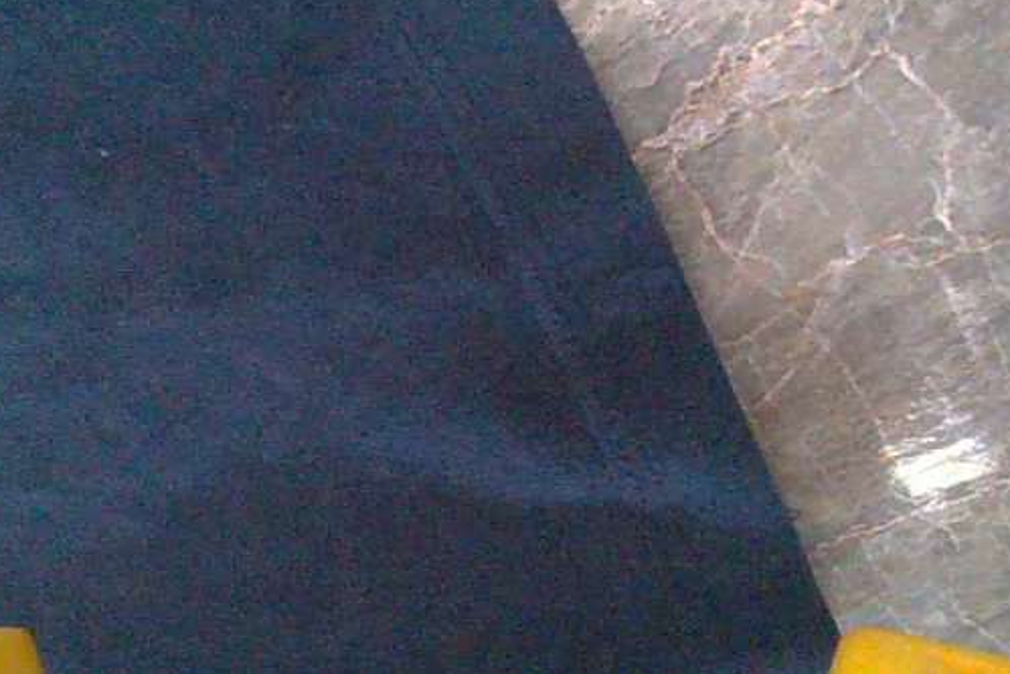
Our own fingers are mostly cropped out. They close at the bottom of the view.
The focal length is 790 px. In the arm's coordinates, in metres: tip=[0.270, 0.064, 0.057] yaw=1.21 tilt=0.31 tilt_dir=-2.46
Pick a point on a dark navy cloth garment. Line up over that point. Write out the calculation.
Dark navy cloth garment: pixel (243, 345)
Spot straight below the gripper: (502, 507)
Gap right in the image ≈ -0.044 m
Gap up in the image ≈ 0.026 m
Image right, in the arm's axes = (cos(yaw), sin(yaw)) = (cos(1.21), sin(1.21)) = (0.353, 0.936)
Image up, in the arm's axes = (-sin(yaw), cos(yaw)) = (-0.936, 0.353)
Move = gap right × image right + gap up × image up = -0.044 × (0.353, 0.936) + 0.026 × (-0.936, 0.353) = (-0.040, -0.032) m
New position = tip + move = (0.270, 0.064) + (-0.040, -0.032) = (0.230, 0.032) m
Distance to move = √((-0.040)² + (-0.032)²) = 0.051 m
Lined up already (within 0.02 m)? 0.051 ≥ 0.02, so no
